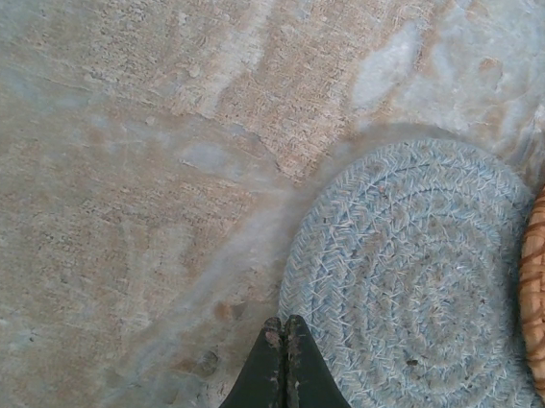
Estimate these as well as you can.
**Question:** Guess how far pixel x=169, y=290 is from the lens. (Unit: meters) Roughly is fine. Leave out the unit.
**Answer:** 0.09

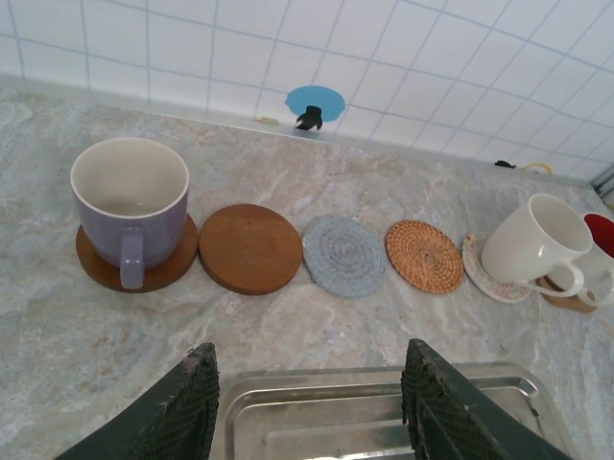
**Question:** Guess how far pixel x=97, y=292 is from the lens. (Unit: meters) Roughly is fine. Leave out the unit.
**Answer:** 0.33

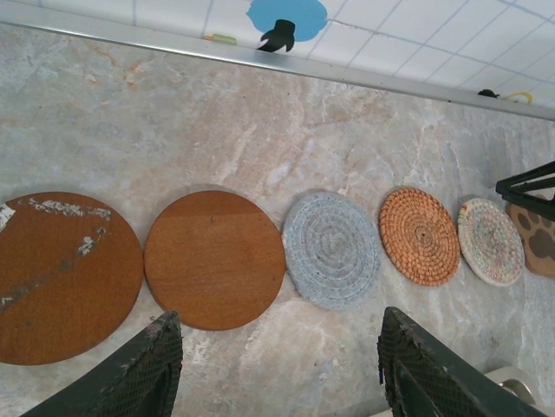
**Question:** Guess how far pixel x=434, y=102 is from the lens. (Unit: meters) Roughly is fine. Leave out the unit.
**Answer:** 0.46

